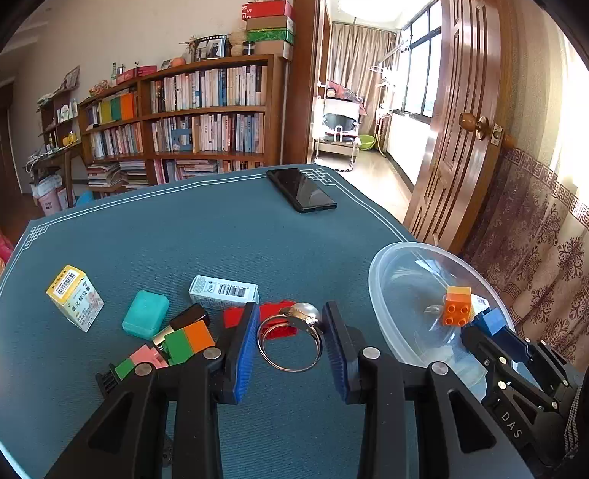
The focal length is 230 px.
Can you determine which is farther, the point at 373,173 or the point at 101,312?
the point at 373,173

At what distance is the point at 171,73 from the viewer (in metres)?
0.89

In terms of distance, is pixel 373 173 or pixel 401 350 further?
pixel 373 173

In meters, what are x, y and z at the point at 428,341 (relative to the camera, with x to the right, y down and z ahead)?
(0.141, 0.104, 0.197)

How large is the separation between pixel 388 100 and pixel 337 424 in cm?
481.9

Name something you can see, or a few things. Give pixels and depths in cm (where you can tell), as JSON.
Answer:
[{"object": "pearl key ring", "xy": [293, 345]}, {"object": "green mat", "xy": [217, 238], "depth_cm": 30.5}]

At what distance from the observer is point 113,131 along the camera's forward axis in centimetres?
115.8

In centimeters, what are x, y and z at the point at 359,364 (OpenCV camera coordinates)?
(2.4, 4.5, 7.3)

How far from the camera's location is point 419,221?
1093 millimetres

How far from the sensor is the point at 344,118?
2.63 m

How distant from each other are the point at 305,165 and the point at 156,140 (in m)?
1.14

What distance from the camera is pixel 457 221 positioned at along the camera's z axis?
57.4 centimetres

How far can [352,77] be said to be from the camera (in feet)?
12.41

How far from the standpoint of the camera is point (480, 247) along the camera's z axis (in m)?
0.55

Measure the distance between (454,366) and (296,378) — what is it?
166mm

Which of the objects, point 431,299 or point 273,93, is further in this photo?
point 273,93

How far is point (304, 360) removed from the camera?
0.19 m

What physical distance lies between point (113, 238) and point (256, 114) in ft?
3.15
